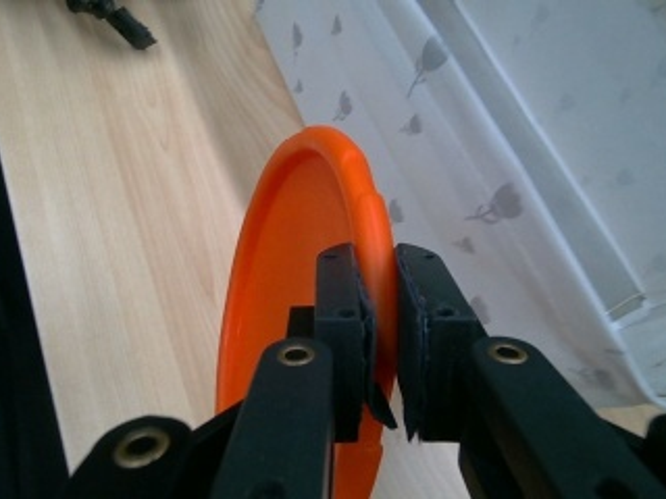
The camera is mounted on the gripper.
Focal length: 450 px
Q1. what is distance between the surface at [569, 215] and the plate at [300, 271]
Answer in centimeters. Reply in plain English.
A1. ~39.3 cm

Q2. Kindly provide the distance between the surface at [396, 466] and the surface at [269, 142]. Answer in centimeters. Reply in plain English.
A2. They're about 30.3 cm apart.

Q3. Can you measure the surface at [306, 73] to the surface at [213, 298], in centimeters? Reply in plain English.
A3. About 21.2 cm apart.

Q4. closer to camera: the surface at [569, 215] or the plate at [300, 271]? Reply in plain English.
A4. The plate at [300, 271] is in front.

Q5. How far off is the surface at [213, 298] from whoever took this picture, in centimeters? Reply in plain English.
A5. Its depth is about 36.1 cm.

